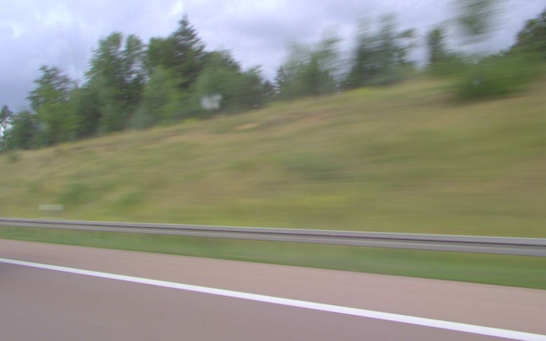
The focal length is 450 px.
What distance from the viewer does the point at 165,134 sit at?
34.7m

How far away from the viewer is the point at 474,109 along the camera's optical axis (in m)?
20.0

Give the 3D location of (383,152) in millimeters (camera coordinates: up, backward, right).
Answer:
(739, -18447, 4669)

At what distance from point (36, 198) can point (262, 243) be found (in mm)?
22726

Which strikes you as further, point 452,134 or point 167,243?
point 452,134

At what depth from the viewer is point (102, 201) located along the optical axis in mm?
24390

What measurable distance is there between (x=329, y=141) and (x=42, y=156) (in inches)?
1205

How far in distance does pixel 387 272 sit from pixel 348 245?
1172 mm

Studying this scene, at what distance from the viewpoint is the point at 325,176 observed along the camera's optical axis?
1792 cm

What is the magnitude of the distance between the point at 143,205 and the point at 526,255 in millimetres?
17830

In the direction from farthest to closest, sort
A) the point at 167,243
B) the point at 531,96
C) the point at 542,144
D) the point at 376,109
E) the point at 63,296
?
the point at 376,109 → the point at 531,96 → the point at 542,144 → the point at 167,243 → the point at 63,296

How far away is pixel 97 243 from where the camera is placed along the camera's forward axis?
14.9 m

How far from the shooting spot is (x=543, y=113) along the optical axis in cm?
1697

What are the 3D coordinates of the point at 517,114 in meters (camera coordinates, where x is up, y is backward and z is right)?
(2.14, -16.97, 9.69)

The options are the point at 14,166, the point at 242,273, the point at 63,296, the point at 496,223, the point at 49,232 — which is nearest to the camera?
the point at 63,296

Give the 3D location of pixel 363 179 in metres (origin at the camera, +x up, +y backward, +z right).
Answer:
(-0.33, -16.96, 3.48)

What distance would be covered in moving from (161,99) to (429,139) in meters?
46.6

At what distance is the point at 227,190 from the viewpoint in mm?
20471

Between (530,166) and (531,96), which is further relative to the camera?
(531,96)

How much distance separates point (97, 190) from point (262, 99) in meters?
26.1

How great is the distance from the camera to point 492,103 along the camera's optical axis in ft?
65.7

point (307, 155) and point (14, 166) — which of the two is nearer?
point (307, 155)

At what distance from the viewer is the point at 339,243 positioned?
979cm
